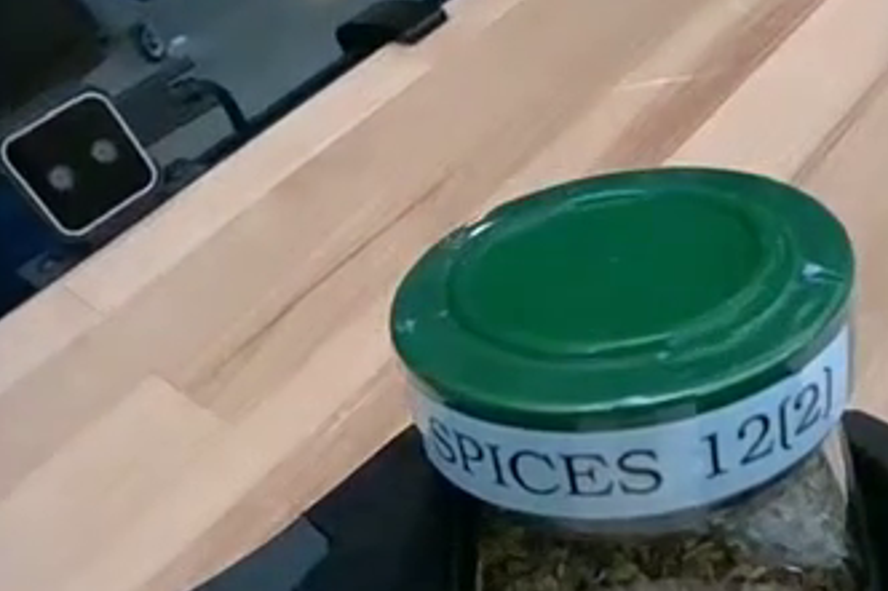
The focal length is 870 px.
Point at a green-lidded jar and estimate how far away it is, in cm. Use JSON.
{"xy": [624, 319], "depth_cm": 7.8}
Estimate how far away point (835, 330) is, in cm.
7.5
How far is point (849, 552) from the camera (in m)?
0.08
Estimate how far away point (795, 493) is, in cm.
8.1
